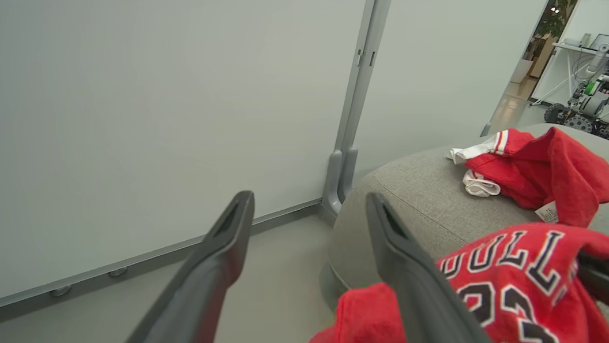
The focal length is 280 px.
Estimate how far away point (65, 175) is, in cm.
42.5
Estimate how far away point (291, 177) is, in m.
0.741
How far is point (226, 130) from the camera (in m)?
0.558
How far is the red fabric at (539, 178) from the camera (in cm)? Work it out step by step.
Actual size ≈ 11.1 cm
Endpoints: (521, 207), (568, 136)
Size in pixels = √((568 - 521)² + (207 - 136)²) = 85 px
Distance from the camera = focal length × actual size / size in pixels = 280 × 11.1 / 85 = 36.6 cm
